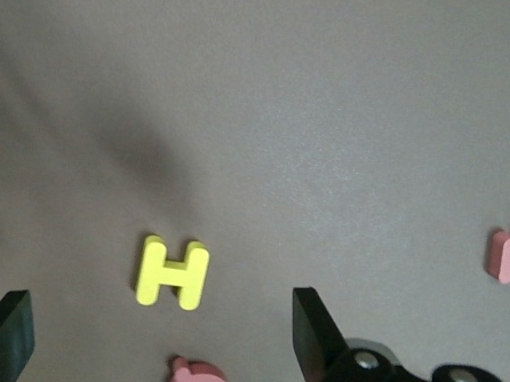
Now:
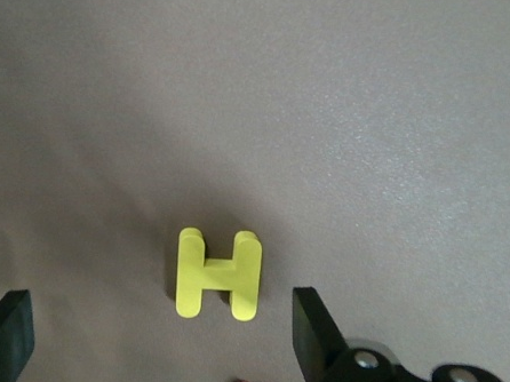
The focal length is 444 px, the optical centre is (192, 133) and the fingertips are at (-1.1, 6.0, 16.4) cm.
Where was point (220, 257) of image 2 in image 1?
[174, 259]
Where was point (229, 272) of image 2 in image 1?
[181, 272]
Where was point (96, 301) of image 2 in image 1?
[71, 288]
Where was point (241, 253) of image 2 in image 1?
[193, 258]
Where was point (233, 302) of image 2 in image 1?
[182, 295]
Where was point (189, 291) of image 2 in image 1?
[149, 284]
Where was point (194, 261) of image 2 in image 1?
[156, 262]
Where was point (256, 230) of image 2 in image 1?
[205, 240]
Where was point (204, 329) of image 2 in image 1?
[155, 315]
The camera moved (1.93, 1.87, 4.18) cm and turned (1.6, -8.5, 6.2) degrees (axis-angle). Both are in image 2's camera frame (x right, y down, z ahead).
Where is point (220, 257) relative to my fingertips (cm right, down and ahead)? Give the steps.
Match in image 1: (174, 259)
Lens distortion: small
Without the rotation = (174, 259) rotated by (-1.6, 8.5, -6.2) degrees = (255, 271)
Shift in x = 255 − 220 = 35 px
Pixels from centre = 255 − 192 = 63 px
Depth = (focal length × move right − pixels from centre × move ahead) / shift = (444 × 1.93 − 63 × 4.18) / 35 = (856.92 − 263.34) / 35 = 593.58 / 35 = 17.0 cm
Right of the camera = (x − centre x) × depth / focal length = (220 − 192) × 17.0 / 444 = 1.1 cm
Down from the camera = (y − centre y) × depth / focal length = (257 − 133) × 17.0 / 444 = 4.7 cm
Offset = (right, down, depth) − fingertips = (1.1, 4.7, 17.0) − (-1.1, 6.0, 16.4) = (2.2, -1.3, 0.6) cm
Between the fingers? maybe
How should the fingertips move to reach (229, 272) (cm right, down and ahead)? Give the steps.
Match in image 1: (181, 272)
Lens distortion: small
Without the rotation = (181, 272) rotated by (-1.6, 8.5, -6.2) degrees = (263, 284)
Shift in x = 263 − 229 = 34 px
Pixels from centre = 263 − 192 = 71 px
Depth = (focal length × move right − pixels from centre × move ahead) / shift = (444 × 1.93 − 71 × 4.18) / 34 = (856.92 − 296.78) / 34 = 560.14 / 34 = 16.5 cm
Right of the camera = (x − centre x) × depth / focal length = (229 − 192) × 16.5 / 444 = 1.4 cm
Down from the camera = (y − centre y) × depth / focal length = (272 − 133) × 16.5 / 444 = 5.2 cm
Offset = (right, down, depth) − fingertips = (1.4, 5.2, 16.5) − (-1.1, 6.0, 16.4) = (2.5, -0.8, 0.1) cm
Between the fingers? maybe
